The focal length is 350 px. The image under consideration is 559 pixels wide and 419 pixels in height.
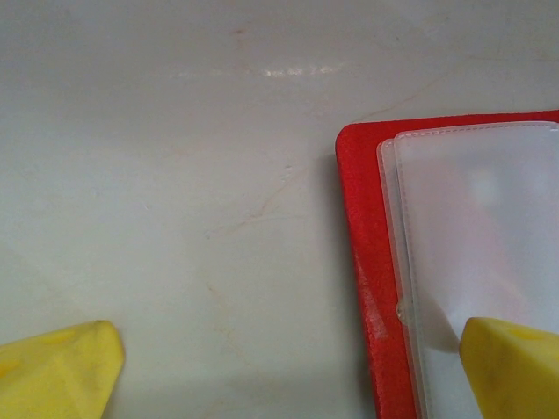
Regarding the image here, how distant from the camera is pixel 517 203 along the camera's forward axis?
106mm

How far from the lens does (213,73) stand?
0.105 m

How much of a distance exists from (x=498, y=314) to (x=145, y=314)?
0.338 ft

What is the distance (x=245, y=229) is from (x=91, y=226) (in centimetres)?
4.3

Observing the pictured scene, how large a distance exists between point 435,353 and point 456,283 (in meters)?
0.021

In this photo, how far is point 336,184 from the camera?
0.106m

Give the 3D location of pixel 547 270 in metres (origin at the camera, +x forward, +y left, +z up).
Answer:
(0.106, -0.083, -0.019)

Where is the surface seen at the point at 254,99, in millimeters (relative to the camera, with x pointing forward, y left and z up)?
(106, 8, 34)

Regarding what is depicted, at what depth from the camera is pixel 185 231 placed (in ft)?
0.326

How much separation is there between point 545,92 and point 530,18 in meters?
0.027

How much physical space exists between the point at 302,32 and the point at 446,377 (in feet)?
0.374

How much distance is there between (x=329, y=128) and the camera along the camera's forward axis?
108 millimetres

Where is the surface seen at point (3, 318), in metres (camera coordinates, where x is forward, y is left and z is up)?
(0.091, 0.073, -0.029)

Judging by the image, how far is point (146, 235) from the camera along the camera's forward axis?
98 millimetres

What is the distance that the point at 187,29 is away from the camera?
105 millimetres

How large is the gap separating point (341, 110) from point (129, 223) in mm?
72

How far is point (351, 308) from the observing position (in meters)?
0.103

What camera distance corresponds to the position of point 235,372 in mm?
98
